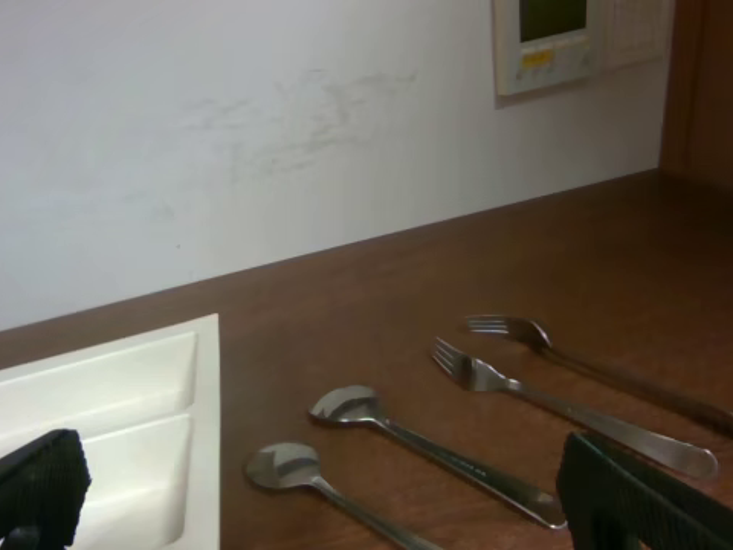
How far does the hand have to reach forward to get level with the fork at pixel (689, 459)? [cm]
13.7

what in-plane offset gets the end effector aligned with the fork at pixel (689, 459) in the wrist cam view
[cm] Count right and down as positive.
(20.9, 13.8)

